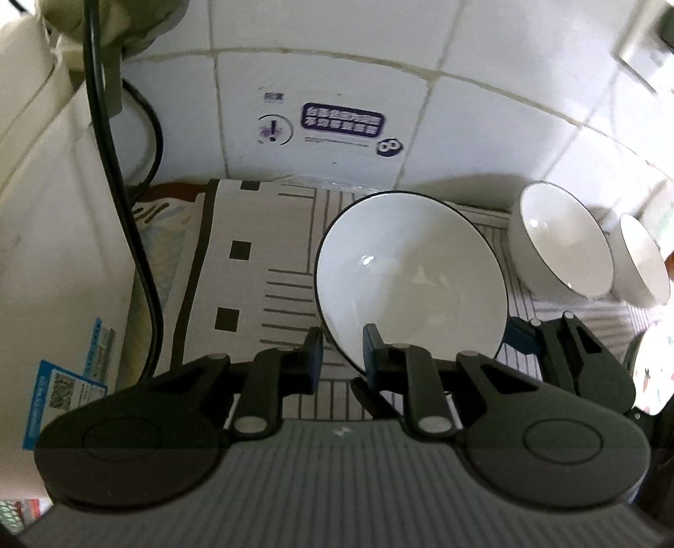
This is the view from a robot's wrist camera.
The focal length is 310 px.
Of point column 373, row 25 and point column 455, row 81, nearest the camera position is point column 373, row 25.
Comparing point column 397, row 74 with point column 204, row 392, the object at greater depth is point column 397, row 74.
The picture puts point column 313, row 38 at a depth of 160 millimetres.
